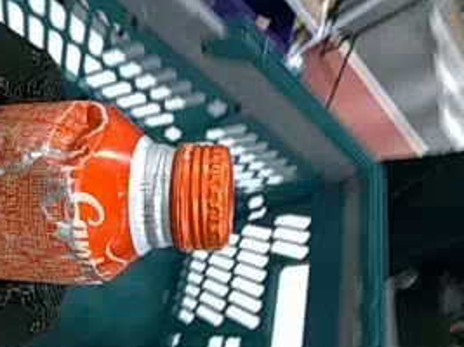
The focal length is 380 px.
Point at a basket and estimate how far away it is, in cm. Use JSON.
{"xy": [249, 321], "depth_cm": 32.2}
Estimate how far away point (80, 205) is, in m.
0.13
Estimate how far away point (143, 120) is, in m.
0.30
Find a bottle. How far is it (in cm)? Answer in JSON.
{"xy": [42, 195], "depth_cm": 12.8}
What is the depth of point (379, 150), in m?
2.98
